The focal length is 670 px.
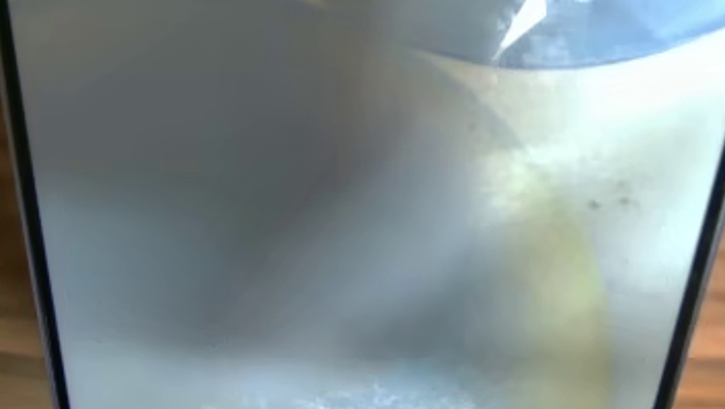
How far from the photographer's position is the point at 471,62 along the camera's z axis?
2.64 inches

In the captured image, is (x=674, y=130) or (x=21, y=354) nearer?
(x=674, y=130)

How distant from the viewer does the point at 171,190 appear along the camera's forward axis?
69 mm

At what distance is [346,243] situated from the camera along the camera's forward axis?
0.235 feet

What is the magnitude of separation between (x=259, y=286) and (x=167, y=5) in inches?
1.18

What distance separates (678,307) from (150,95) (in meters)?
0.061

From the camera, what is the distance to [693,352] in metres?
0.119

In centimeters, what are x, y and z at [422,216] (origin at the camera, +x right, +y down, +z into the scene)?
(0.6, 0.1, 7.1)

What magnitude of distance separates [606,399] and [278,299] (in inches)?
1.60

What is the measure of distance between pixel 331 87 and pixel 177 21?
0.052 ft

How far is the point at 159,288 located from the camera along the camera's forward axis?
0.072 metres

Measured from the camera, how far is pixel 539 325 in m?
0.075

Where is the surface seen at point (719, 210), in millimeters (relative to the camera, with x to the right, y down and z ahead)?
(38, 1, 73)

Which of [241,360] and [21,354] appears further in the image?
[21,354]

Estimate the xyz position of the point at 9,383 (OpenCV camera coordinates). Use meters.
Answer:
(-0.057, 0.029, 0.103)

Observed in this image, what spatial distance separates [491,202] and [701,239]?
23mm

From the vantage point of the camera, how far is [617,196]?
7.1cm

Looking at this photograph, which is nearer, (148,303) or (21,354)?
(148,303)

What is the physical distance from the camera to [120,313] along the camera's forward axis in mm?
73

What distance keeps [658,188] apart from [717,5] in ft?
0.059

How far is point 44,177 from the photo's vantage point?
0.068m
